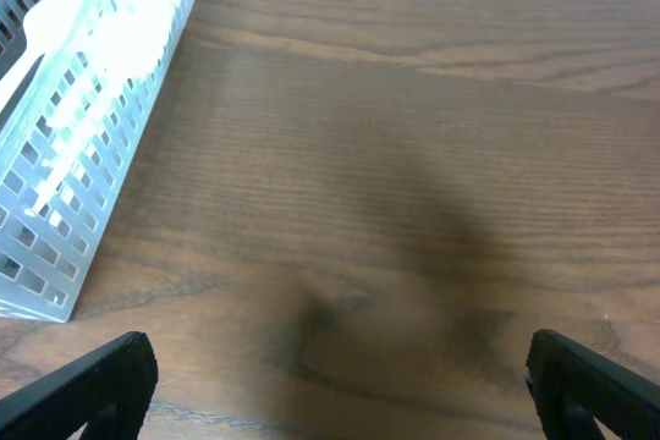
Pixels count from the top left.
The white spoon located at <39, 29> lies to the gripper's left.
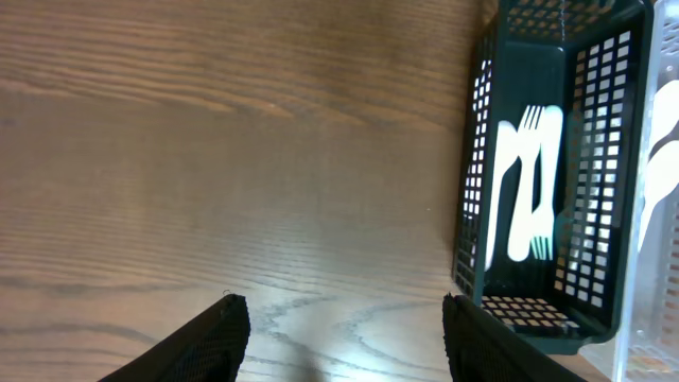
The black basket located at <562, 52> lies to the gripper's right.
